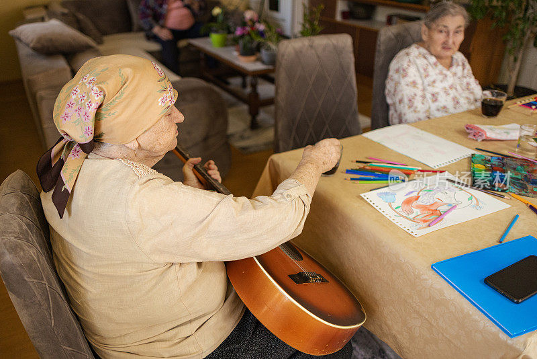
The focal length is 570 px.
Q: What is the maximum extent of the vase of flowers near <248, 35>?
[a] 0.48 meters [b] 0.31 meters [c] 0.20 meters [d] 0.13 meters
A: b
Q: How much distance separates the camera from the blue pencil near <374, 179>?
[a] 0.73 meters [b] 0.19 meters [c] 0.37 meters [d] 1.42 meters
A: d
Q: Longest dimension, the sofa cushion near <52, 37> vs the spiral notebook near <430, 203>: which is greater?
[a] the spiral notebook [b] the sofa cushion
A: b
